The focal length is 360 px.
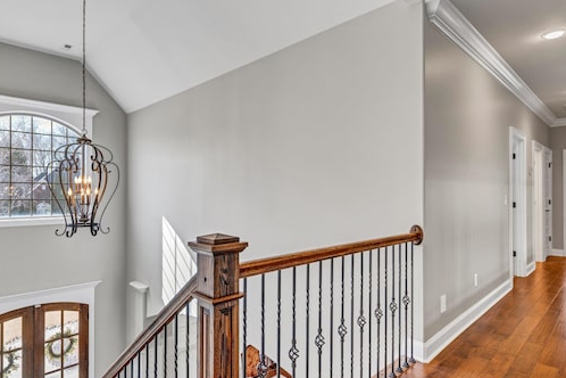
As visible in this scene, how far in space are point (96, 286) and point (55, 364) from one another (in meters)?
1.27

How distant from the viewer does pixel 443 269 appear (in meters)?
2.97

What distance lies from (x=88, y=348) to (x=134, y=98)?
167 inches

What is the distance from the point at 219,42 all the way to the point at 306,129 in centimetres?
152

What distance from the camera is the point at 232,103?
437 cm

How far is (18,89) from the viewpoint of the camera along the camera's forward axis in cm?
531

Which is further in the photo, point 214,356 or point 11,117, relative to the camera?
point 11,117

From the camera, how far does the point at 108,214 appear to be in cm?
634

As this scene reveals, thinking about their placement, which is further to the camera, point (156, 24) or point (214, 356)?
point (156, 24)

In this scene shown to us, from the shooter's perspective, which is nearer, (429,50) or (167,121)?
(429,50)

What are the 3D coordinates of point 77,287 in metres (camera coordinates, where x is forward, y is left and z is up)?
(5.88, 3.36, -1.61)

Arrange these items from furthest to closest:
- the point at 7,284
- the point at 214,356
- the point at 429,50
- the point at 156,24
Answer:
the point at 7,284
the point at 156,24
the point at 429,50
the point at 214,356

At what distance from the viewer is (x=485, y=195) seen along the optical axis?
12.5 feet

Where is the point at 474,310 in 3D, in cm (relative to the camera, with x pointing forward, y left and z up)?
(345, -182, -115)

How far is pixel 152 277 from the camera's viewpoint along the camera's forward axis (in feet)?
19.3

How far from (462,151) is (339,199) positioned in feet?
3.98

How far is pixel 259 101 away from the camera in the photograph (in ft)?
13.1

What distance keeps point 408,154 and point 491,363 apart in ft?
5.23

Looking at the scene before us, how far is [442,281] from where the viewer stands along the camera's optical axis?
2.95 metres

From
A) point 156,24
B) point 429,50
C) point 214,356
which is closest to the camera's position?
point 214,356

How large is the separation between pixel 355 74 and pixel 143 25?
2.87 metres

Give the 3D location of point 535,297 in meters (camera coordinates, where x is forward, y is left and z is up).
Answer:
(4.09, -2.84, -1.22)

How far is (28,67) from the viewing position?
5395 millimetres
